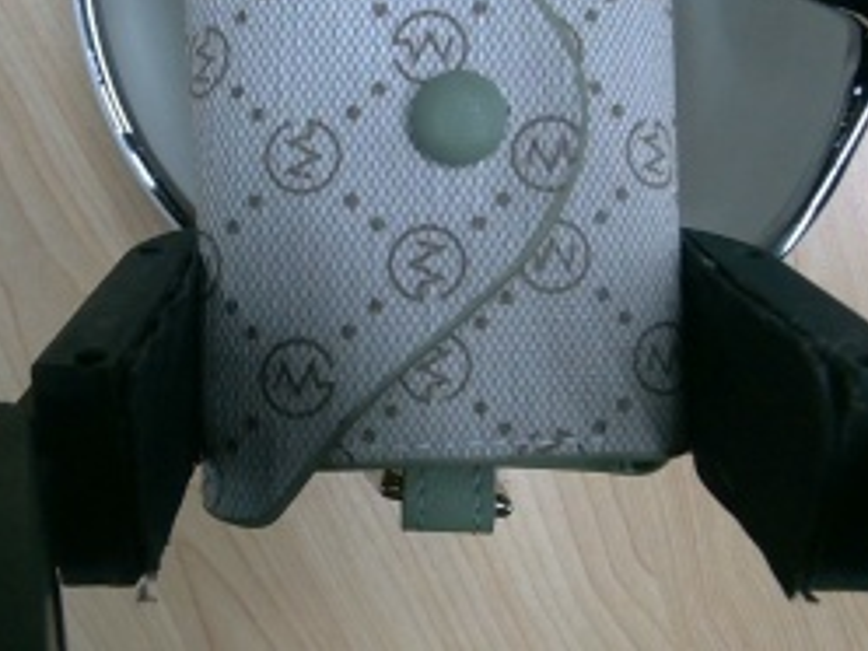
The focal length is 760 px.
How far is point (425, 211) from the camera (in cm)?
7.6
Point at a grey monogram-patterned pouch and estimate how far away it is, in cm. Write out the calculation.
Position in the image: (432, 141)
Edges: (205, 168), (674, 151)
Span in pixels = √((674 - 205)² + (168 - 151)²) = 469 px
Actual span ≈ 4.9 cm
Distance from the camera = focal length × actual span / span in pixels = 760 × 4.9 / 469 = 7.9 cm
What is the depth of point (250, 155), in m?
0.077
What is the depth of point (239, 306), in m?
0.077
